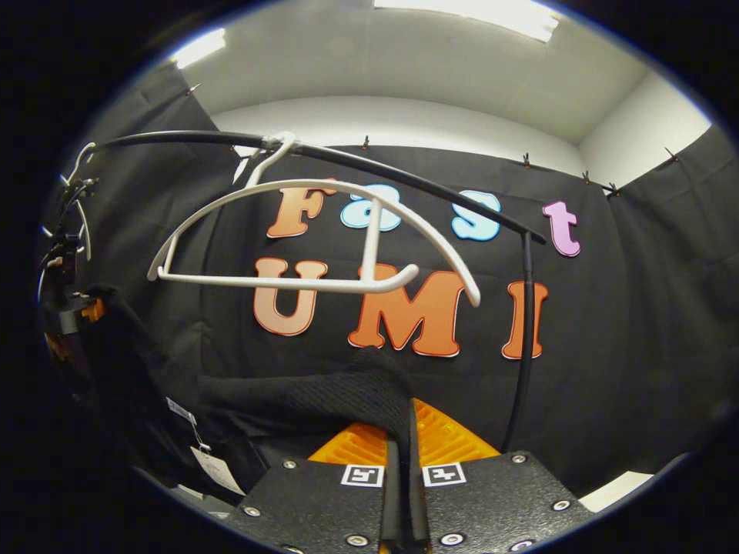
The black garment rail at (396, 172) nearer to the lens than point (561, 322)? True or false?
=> True
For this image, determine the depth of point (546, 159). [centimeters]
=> 120.5 cm
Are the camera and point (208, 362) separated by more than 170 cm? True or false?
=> False
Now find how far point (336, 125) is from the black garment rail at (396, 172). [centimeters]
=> 154.6 cm
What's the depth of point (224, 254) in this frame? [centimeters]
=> 101.2 cm
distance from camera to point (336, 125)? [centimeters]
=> 138.8 cm
